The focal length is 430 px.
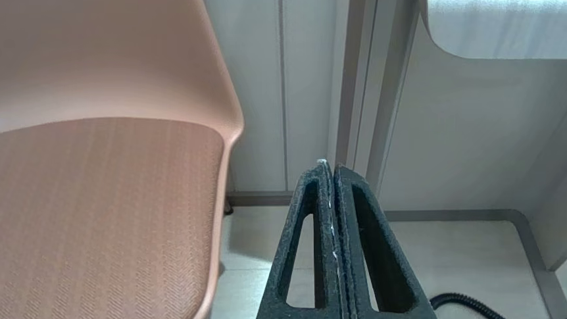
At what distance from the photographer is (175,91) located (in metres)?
0.585

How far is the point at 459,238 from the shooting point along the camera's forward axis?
0.996 metres

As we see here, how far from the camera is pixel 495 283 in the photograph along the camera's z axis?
2.996ft

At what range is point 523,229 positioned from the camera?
39.07 inches

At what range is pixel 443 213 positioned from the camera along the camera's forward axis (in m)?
1.034
